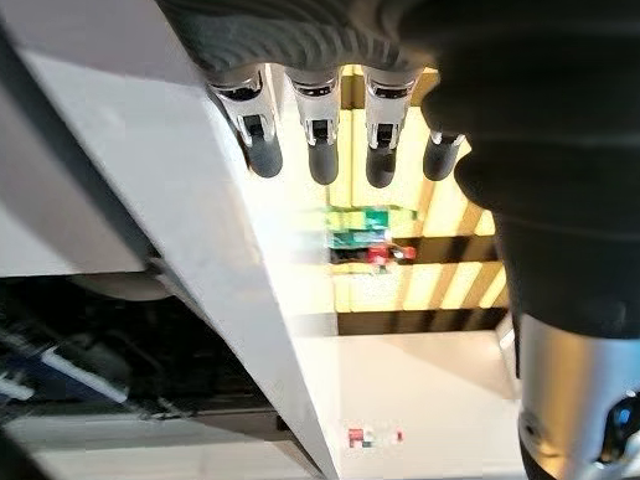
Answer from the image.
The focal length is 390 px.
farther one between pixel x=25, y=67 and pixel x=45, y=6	Pixel x=25, y=67.
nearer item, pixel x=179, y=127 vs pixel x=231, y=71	Pixel x=231, y=71.
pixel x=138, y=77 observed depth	11.2 centimetres.
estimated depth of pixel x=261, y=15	7.8 centimetres.
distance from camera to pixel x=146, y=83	11.3 centimetres.
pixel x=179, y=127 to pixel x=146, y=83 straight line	1.5 centimetres.
